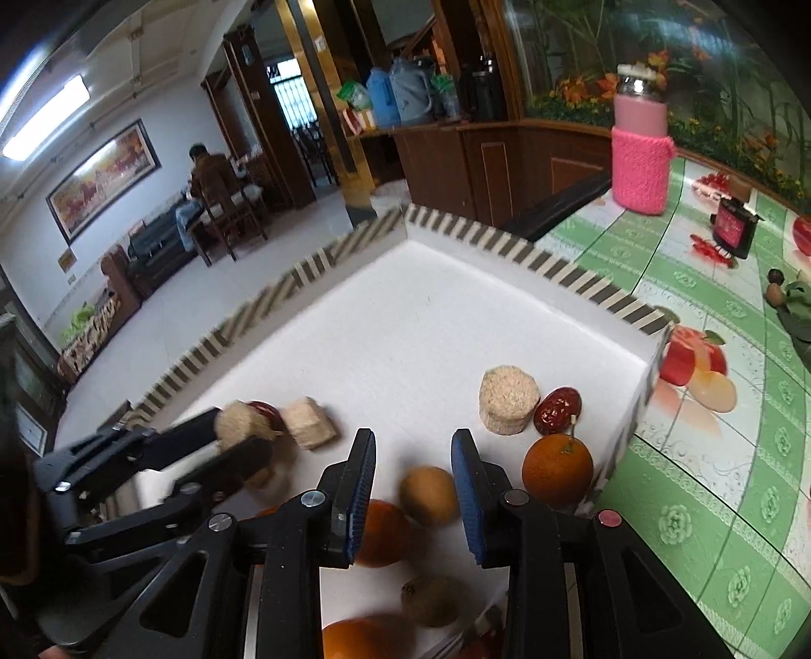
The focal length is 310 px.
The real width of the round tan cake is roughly 0.028 m.
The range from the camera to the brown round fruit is 0.120 m.
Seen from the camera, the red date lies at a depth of 0.135 m.
